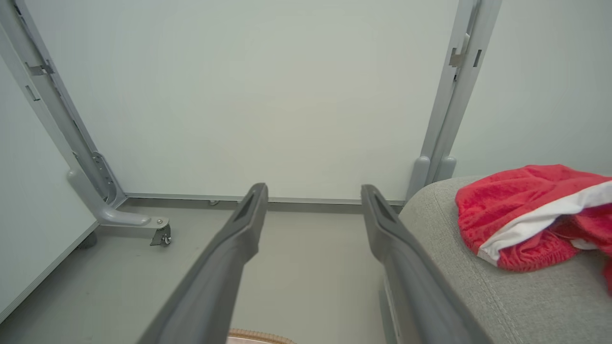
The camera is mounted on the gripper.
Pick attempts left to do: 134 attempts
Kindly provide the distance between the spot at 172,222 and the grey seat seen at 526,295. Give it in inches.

Roughly 31.2 inches in a straight line.

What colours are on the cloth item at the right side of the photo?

The cloth item is red and white.

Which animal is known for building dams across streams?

The beaver

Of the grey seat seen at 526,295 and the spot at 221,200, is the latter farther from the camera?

Yes

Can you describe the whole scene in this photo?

The view looks past two dark gripper fingers toward large pale panels with metal frames, standing on a smooth floor. On the right is a padded, fabric-covered piece of furniture with a soft cloth item lying on it. Part of a curved rim shows at the bottom edge.

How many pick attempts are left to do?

134 attempts

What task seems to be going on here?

The task isn't clear from this photo, though it may involve handling the cloth item on the right.

